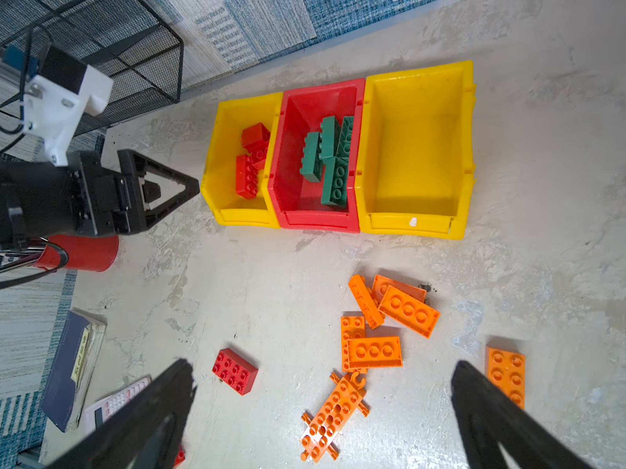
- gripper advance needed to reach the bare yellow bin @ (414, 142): 13 inches
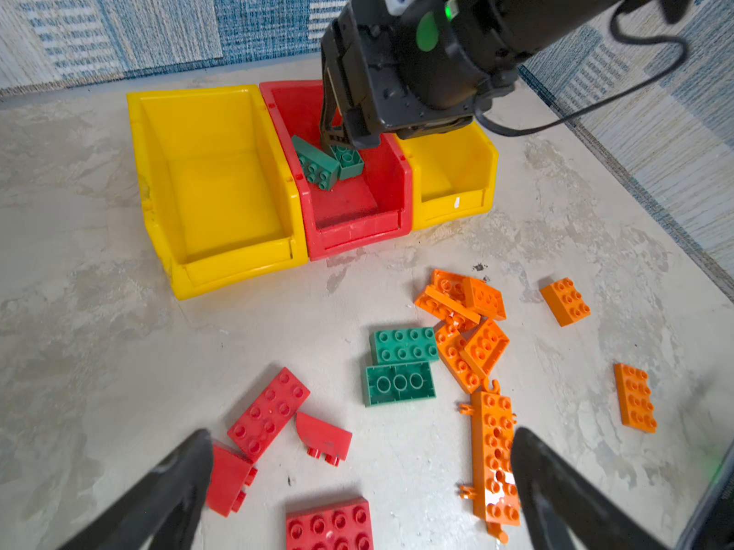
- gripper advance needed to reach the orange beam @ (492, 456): 4 inches
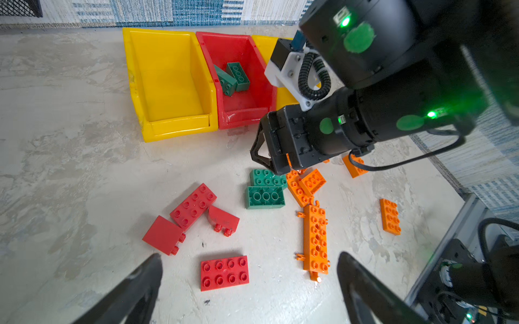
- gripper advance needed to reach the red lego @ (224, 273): 4 inches
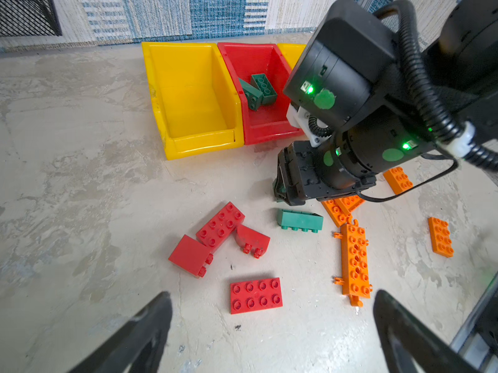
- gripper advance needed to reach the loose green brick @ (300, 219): 8 inches
